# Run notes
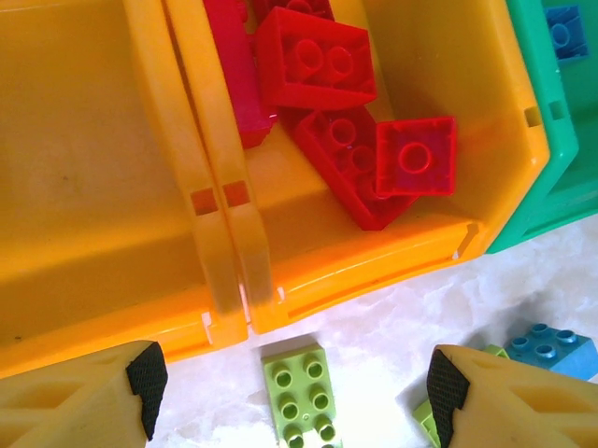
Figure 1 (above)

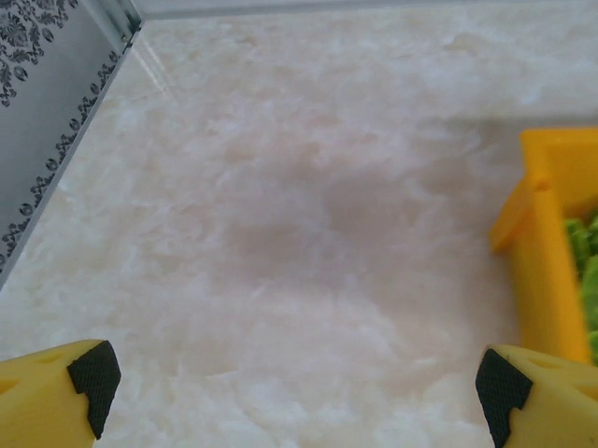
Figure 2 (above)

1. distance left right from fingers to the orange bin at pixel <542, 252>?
11.2cm right
